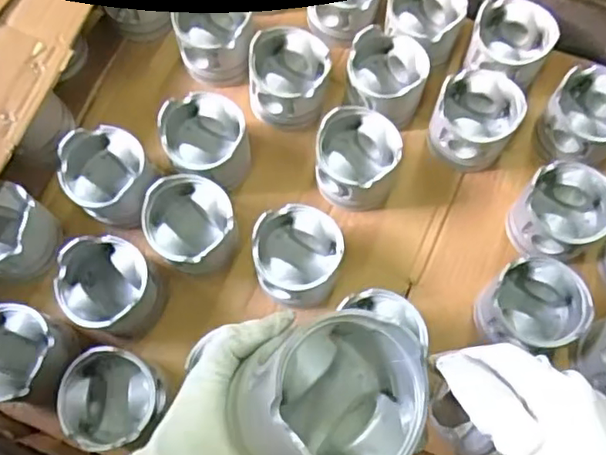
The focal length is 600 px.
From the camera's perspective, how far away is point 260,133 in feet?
2.331

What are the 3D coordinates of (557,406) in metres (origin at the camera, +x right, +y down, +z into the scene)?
(0.128, 0.090, 0.302)

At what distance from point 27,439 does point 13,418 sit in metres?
0.037

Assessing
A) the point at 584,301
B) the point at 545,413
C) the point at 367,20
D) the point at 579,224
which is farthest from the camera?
the point at 367,20

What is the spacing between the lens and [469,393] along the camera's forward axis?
0.318 meters

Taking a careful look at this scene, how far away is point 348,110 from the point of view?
664 millimetres

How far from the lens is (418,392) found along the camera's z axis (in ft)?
1.119

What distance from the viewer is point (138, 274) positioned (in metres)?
0.600

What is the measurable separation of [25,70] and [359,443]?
53.4 cm

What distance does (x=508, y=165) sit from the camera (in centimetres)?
71.9

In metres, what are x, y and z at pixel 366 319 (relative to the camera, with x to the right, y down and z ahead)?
(0.036, 0.052, 0.340)

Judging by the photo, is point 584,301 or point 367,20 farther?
point 367,20

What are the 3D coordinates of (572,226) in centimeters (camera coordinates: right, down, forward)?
(28.3, -0.1, 63.0)

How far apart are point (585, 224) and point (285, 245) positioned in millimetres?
328

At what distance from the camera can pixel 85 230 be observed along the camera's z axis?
0.706 meters

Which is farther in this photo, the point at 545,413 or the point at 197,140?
the point at 197,140

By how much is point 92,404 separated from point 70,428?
4.0cm

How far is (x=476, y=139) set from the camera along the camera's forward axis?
0.647 metres

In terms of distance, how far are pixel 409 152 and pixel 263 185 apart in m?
0.179

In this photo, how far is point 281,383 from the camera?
1.024 feet

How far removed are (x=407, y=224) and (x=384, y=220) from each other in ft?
0.088

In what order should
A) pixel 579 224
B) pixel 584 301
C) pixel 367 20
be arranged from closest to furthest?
1. pixel 584 301
2. pixel 579 224
3. pixel 367 20
